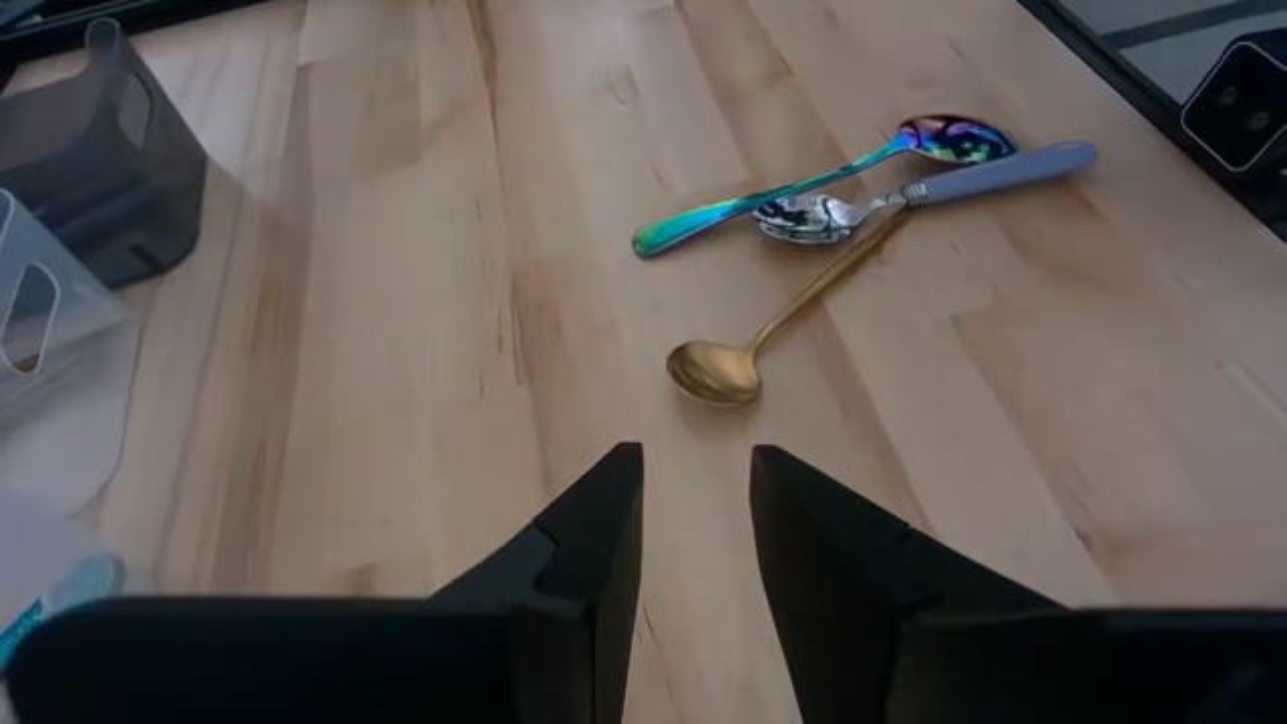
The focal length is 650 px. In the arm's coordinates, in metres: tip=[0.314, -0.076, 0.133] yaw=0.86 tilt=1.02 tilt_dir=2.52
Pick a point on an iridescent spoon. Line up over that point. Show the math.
Iridescent spoon: at (946, 139)
Spot straight below the gripper: (737, 676)
Error right in the picture ≈ 0.124 m
Error up in the picture ≈ 0.236 m
Picture right, in the arm's axes = (cos(yaw), sin(yaw)) = (cos(0.86), sin(0.86)) = (0.652, 0.758)
Picture up, in the arm's axes = (-sin(yaw), cos(yaw)) = (-0.758, 0.652)
Move = error right × picture right + error up × picture up = 0.124 × (0.652, 0.758) + 0.236 × (-0.758, 0.652) = (-0.098, 0.248) m
Target = tip + move = (0.314, -0.076) + (-0.098, 0.248) = (0.216, 0.172) m
Distance to move = √((-0.098)² + 0.248²) = 0.267 m
Lined up already (within 0.02 m)? 0.267 ≥ 0.02, so no
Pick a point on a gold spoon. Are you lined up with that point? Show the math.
Gold spoon: at (716, 371)
Spot straight below the gripper: (737, 676)
Error right in the picture ≈ 0.001 m
Error up in the picture ≈ 0.111 m
Picture right, in the arm's axes = (cos(yaw), sin(yaw)) = (cos(0.86), sin(0.86)) = (0.652, 0.758)
Picture up, in the arm's axes = (-sin(yaw), cos(yaw)) = (-0.758, 0.652)
Move = error right × picture right + error up × picture up = 0.001 × (0.652, 0.758) + 0.111 × (-0.758, 0.652) = (-0.083, 0.073) m
Target = tip + move = (0.314, -0.076) + (-0.083, 0.073) = (0.231, -0.003) m
Distance to move = √((-0.083)² + 0.073²) = 0.111 m
Lined up (within 0.02 m)? 0.111 ≥ 0.02, so no
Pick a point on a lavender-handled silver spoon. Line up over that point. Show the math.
Lavender-handled silver spoon: at (966, 179)
Spot straight below the gripper: (737, 676)
Error right in the picture ≈ 0.127 m
Error up in the picture ≈ 0.210 m
Picture right, in the arm's axes = (cos(yaw), sin(yaw)) = (cos(0.86), sin(0.86)) = (0.652, 0.758)
Picture up, in the arm's axes = (-sin(yaw), cos(yaw)) = (-0.758, 0.652)
Move = error right × picture right + error up × picture up = 0.127 × (0.652, 0.758) + 0.210 × (-0.758, 0.652) = (-0.076, 0.233) m
Target = tip + move = (0.314, -0.076) + (-0.076, 0.233) = (0.238, 0.157) m
Distance to move = √((-0.076)² + 0.233²) = 0.245 m
Lined up already (within 0.02 m)? 0.245 ≥ 0.02, so no
